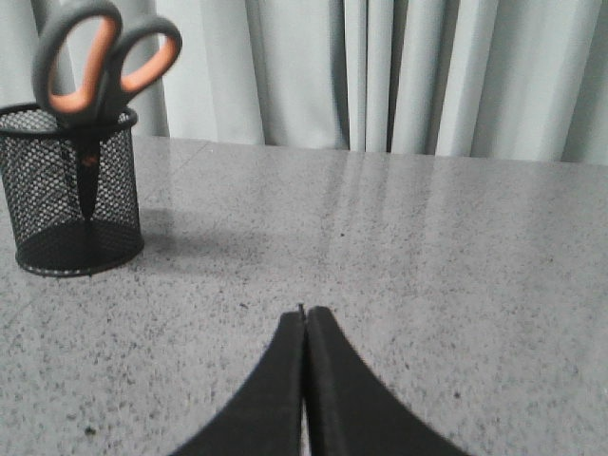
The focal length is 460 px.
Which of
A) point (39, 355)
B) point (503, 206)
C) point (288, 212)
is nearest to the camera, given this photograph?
point (39, 355)

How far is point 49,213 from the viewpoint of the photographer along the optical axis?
284 mm

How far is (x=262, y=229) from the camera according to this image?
376mm

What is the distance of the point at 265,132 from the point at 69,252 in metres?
0.378

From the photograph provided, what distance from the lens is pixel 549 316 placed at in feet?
0.926

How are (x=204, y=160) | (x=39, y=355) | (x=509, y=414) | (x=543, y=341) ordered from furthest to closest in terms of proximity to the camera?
(x=204, y=160) > (x=543, y=341) > (x=39, y=355) > (x=509, y=414)

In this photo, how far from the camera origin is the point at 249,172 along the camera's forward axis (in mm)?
504

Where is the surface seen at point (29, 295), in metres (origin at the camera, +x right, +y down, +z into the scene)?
(-0.165, 0.046, 0.279)

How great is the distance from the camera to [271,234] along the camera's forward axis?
14.53 inches

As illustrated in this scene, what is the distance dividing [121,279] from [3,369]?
86 millimetres

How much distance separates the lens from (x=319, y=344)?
9.3 centimetres

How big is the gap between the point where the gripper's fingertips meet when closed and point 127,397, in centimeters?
13.4

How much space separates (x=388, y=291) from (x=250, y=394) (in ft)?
0.760

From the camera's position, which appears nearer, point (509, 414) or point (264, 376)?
point (264, 376)

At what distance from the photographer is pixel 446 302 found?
11.45 inches

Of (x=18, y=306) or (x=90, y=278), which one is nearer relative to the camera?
(x=18, y=306)

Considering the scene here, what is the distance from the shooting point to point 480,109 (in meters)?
0.602

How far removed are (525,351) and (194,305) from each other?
18.7 centimetres

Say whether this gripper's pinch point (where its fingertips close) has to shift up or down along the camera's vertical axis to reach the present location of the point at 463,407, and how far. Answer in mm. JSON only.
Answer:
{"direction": "down", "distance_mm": 54}

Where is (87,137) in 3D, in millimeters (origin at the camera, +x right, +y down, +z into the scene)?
(-127, -47, 271)

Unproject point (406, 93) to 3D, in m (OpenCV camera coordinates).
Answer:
(0.124, -0.157, 0.588)

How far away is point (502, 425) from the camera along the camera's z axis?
0.206m

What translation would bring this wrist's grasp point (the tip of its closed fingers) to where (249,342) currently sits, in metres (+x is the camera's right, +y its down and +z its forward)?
(-0.032, 0.034, 0.131)

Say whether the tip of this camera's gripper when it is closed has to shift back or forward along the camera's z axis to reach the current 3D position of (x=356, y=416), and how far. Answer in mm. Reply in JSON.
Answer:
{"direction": "back", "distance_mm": 48}

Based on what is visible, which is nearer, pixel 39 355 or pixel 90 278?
pixel 39 355

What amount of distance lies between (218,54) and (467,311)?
17.14 inches

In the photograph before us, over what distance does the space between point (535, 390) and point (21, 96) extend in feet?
2.230
